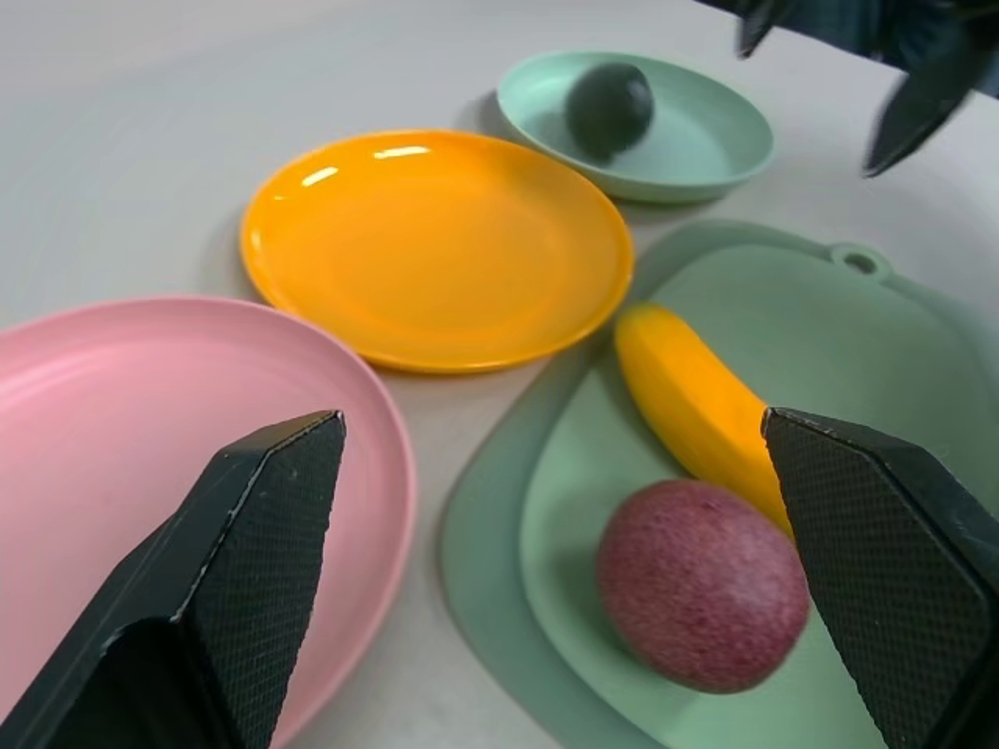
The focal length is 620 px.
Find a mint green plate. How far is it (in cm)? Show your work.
Pixel: (711, 149)
Edges: (493, 93), (767, 161)
Size in pixels = sqrt((767 - 493)**2 + (161 - 93)**2) = 282 px
Physical size ~ 18.4 cm
Distance = focal length * physical size / size in pixels = 620 * 18.4 / 282 = 40.5 cm
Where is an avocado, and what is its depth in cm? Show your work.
Pixel: (607, 106)
Edges: (570, 133), (649, 84)
Size in pixels = sqrt((649 - 570)**2 + (133 - 84)**2) = 93 px
Physical size ~ 5.7 cm
Distance = focal length * physical size / size in pixels = 620 * 5.7 / 93 = 38.0 cm
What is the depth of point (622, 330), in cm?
25.8
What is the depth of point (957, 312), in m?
0.332
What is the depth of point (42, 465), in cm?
21.7
